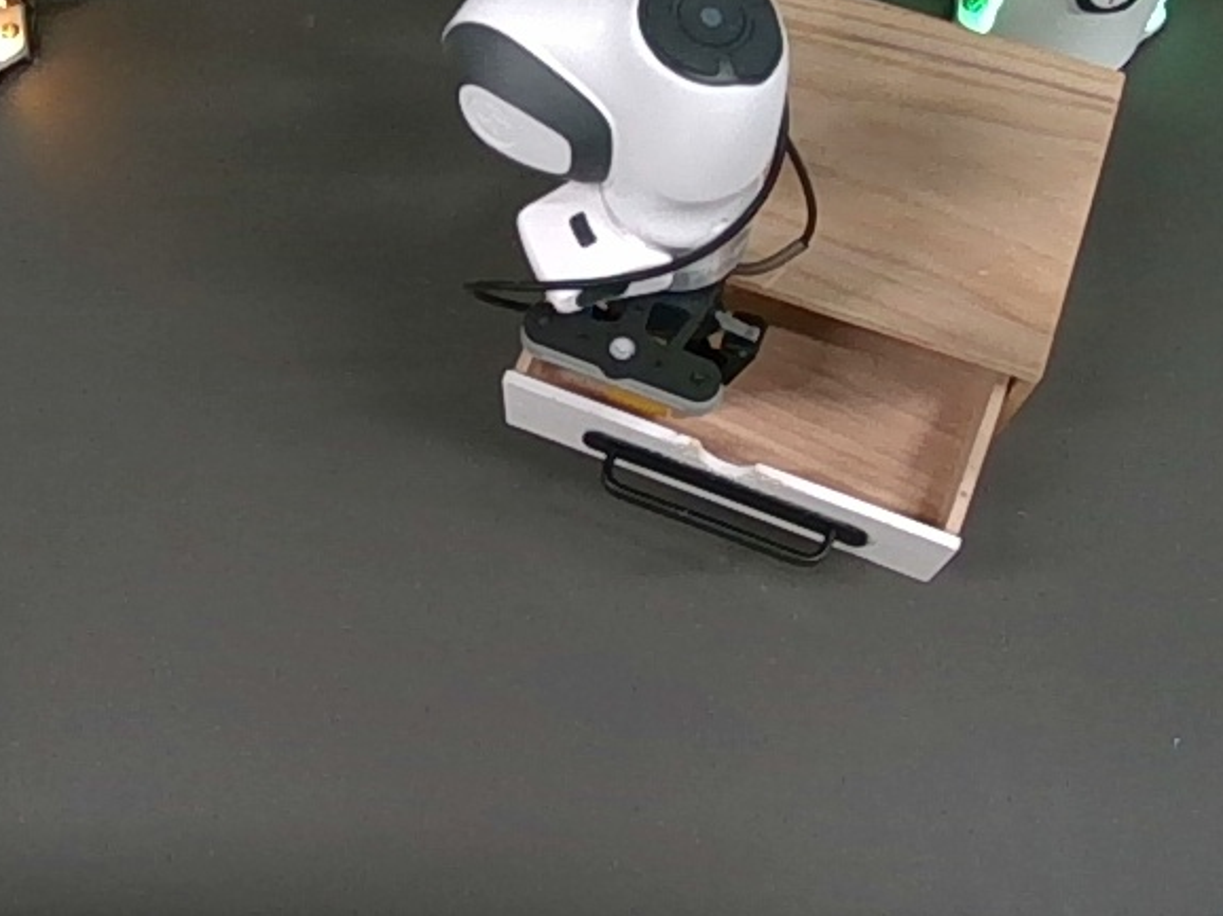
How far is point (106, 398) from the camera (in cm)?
116.4
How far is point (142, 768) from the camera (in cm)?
105.1
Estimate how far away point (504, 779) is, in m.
1.037
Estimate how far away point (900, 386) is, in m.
0.995
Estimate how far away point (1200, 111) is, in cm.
121.3
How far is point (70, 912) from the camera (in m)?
1.014
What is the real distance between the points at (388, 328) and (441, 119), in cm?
20.7
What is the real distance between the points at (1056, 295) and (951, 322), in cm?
7.4
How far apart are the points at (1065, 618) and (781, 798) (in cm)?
26.2
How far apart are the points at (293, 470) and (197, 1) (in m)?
0.490
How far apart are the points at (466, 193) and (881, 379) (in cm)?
40.8
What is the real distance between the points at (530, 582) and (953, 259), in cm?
39.2
